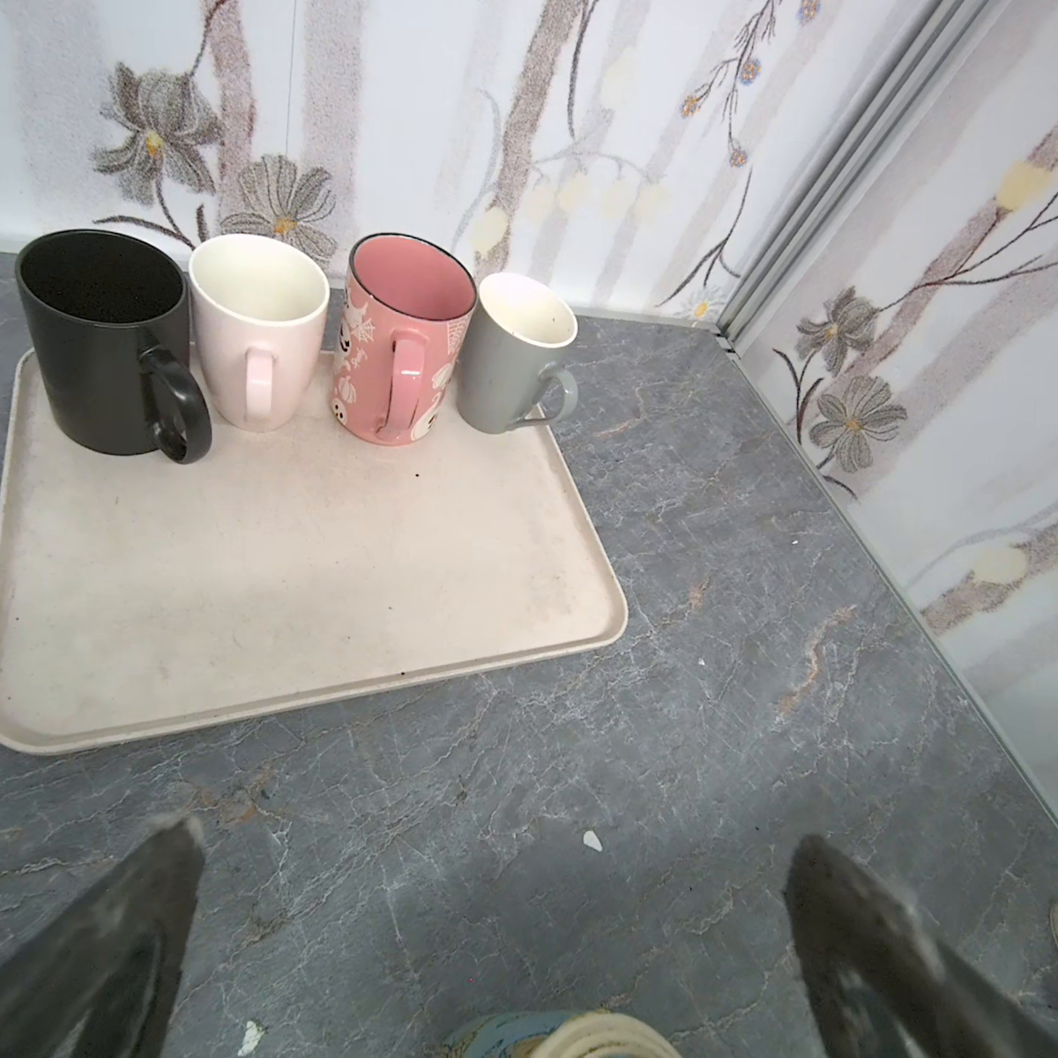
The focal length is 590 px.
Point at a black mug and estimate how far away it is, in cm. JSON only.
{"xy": [104, 292], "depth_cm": 36.1}
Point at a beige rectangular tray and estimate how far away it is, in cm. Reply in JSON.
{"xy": [316, 567], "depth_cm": 38.2}
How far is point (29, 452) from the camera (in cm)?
35.7
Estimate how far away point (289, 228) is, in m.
0.548
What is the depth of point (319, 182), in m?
0.529
